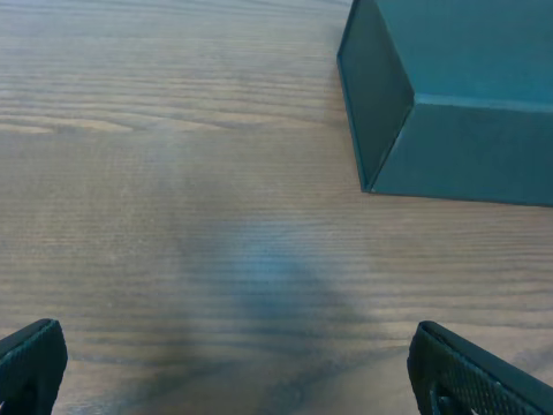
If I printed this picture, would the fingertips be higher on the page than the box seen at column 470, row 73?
no
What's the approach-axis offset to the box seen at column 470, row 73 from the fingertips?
around 15.8 cm
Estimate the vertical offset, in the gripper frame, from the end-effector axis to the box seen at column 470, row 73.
4.8 cm up
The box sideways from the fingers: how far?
13.8 cm to the right
